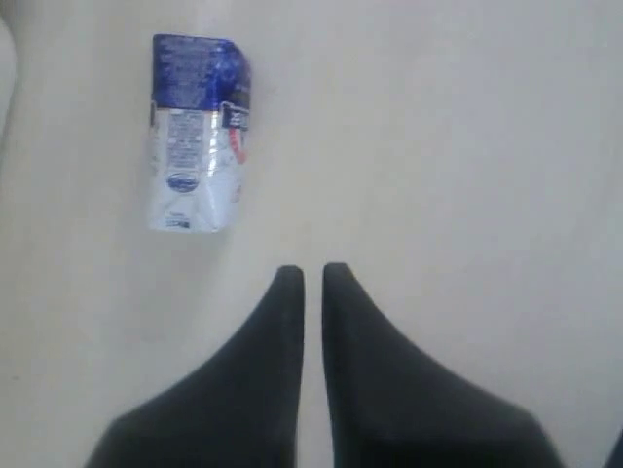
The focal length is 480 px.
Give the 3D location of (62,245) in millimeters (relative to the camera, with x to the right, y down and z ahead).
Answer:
(-161, 22, 315)

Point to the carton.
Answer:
(196,132)

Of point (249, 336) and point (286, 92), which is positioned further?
point (286, 92)

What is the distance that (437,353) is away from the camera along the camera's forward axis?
1.036ft

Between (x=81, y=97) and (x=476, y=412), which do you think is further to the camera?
(x=81, y=97)

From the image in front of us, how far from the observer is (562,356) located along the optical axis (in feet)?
1.03

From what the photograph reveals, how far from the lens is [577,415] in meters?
0.32

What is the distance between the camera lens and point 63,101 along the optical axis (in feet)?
0.99

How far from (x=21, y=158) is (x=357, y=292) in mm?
281

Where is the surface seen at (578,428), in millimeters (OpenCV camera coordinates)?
(178, 143, 320)

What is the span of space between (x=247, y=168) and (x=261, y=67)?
62mm

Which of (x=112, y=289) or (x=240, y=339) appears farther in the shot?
(x=112, y=289)

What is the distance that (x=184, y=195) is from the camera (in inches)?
9.97

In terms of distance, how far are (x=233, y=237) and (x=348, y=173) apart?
0.09m

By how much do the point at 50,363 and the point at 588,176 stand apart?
368 millimetres

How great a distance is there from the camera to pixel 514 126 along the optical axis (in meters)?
0.29

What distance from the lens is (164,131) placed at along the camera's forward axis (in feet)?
0.82

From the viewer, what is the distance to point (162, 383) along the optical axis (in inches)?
2.83
